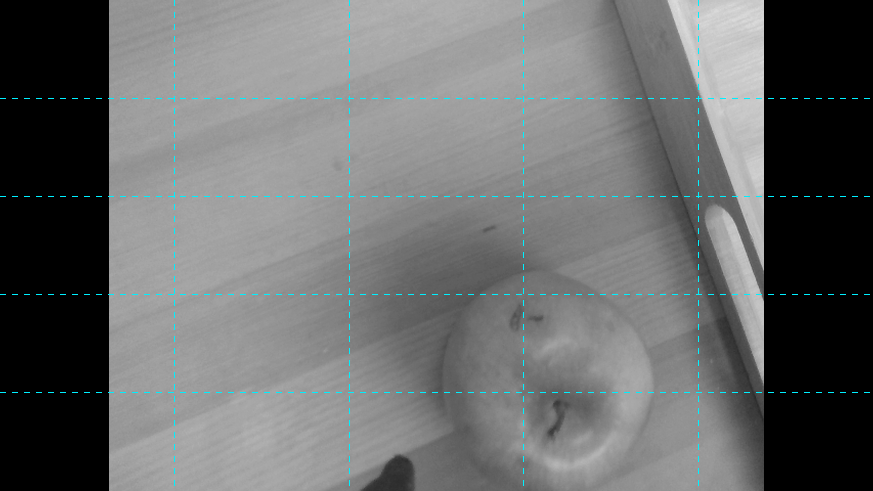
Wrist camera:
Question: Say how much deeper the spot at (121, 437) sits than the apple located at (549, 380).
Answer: About 4 centimeters

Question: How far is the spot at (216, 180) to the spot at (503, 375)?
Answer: About 12 centimeters

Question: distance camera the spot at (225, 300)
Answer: About 22 centimeters

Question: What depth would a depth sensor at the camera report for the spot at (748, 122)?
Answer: About 24 centimeters

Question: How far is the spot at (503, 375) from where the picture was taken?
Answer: About 18 centimeters

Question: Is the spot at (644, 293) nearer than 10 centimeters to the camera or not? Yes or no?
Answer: No

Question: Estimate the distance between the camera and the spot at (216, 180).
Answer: About 22 centimeters

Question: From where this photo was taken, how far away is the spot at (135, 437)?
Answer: About 21 centimeters

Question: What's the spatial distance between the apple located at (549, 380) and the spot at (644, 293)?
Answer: About 8 centimeters

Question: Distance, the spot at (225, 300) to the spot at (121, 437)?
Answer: About 6 centimeters

